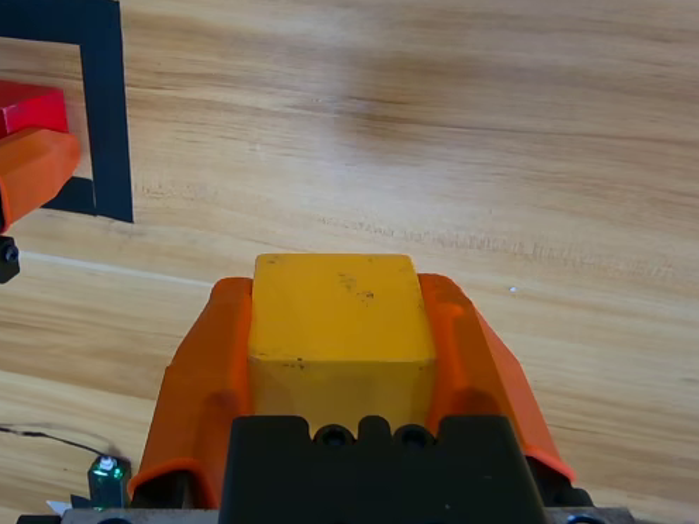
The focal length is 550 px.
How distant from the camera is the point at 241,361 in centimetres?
11.5

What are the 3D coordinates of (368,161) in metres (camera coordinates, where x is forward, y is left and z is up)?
(0.243, -0.008, 0.044)

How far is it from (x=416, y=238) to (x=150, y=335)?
159mm

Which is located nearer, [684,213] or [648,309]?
[684,213]

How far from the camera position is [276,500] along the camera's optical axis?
0.070m

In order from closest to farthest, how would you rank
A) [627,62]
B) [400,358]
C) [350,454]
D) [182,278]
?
[350,454], [400,358], [627,62], [182,278]

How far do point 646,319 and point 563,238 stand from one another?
0.059m

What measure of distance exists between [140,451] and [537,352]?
0.253 metres

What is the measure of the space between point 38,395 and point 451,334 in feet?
1.044

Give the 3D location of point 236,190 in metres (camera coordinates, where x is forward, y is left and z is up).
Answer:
(0.257, 0.053, 0.033)

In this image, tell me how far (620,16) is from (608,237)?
9.0cm

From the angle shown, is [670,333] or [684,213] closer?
[684,213]

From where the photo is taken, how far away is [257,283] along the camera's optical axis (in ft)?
0.455

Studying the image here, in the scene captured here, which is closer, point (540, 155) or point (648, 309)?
point (540, 155)

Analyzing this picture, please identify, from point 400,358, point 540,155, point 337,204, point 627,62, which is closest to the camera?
point 400,358

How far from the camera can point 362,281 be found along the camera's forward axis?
5.54 inches

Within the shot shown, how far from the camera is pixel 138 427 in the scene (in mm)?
340

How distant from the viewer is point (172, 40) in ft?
0.744

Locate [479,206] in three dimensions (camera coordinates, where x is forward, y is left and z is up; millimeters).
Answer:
(248, -57, 24)

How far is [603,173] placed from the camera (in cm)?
23.5

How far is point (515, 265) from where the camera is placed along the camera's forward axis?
0.852 feet

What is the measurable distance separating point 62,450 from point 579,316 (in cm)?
33.4

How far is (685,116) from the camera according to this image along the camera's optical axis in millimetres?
221
